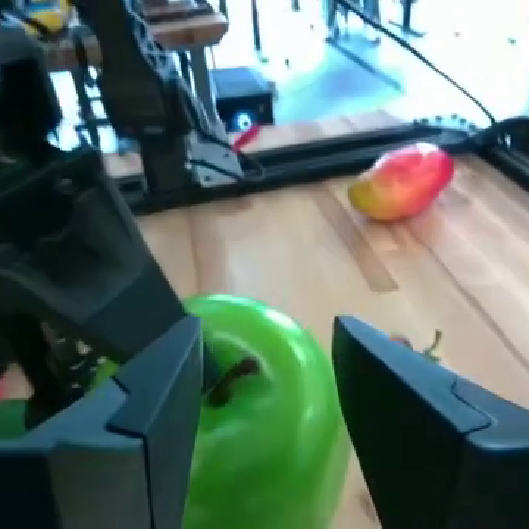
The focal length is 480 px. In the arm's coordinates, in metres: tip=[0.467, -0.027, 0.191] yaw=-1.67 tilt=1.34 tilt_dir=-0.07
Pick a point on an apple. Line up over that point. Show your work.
Apple: pixel (259, 400)
Going straight down, the gripper lands at: (288, 422)
Offset right in the picture ~ -0.007 m
Offset up in the picture ~ 0.006 m
Picture right, in the arm's axes = (cos(yaw), sin(yaw)) = (cos(-1.67), sin(-1.67)) = (-0.099, -0.995)
Picture up, in the arm's axes = (-sin(yaw), cos(yaw)) = (0.995, -0.099)
Move = offset right * picture right + offset up * picture up = -0.007 * (-0.099, -0.995) + 0.006 * (0.995, -0.099) = (0.007, 0.006) m
Target = tip + move = (0.467, -0.027) + (0.007, 0.006) = (0.474, -0.021) m
Length of the move = sqrt(0.007**2 + 0.006**2) = 0.009 m
Lined up to begin with (within 0.02 m)? 0.009 < 0.02, so yes
